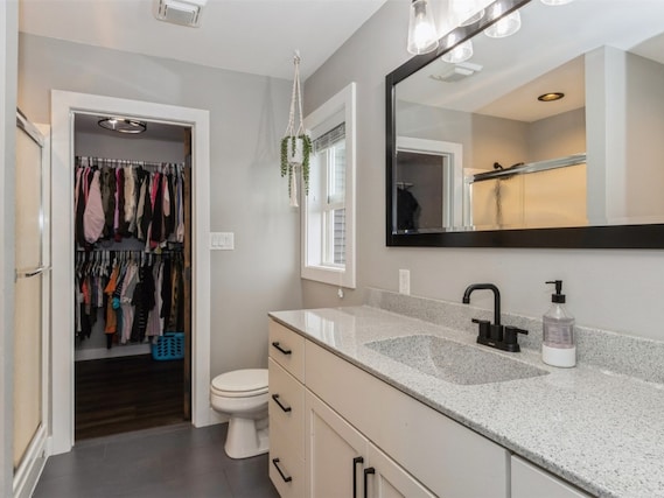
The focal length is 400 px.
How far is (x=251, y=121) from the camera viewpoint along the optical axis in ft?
9.17

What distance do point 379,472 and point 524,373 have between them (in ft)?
1.59

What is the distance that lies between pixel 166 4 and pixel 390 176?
1353 millimetres

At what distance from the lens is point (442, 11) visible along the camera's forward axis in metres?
1.65

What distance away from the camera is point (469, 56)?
152cm

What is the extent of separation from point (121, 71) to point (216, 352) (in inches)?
74.8

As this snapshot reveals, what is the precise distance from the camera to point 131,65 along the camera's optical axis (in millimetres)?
2462

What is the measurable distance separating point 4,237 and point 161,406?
6.28ft

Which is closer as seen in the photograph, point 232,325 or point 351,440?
point 351,440

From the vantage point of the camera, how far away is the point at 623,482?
555 mm

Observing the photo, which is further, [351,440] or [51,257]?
[51,257]

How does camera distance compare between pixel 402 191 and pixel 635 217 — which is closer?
pixel 635 217

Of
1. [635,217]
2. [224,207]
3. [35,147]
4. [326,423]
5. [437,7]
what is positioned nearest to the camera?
[635,217]

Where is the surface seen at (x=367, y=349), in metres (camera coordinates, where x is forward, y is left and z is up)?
(1.28, -0.11, -0.32)

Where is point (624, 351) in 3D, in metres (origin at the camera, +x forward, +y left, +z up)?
(1.02, -0.75, -0.26)

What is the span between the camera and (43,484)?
194 cm

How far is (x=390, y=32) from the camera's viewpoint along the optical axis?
6.45 feet

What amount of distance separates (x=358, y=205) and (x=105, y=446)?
80.9 inches

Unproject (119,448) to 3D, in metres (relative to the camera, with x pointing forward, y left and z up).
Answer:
(2.29, 1.24, -1.17)

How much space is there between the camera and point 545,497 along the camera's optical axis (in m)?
0.64

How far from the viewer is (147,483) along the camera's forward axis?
6.41 feet

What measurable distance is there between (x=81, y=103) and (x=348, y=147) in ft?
5.24

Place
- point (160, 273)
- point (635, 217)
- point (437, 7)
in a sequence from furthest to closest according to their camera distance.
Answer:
point (160, 273)
point (437, 7)
point (635, 217)
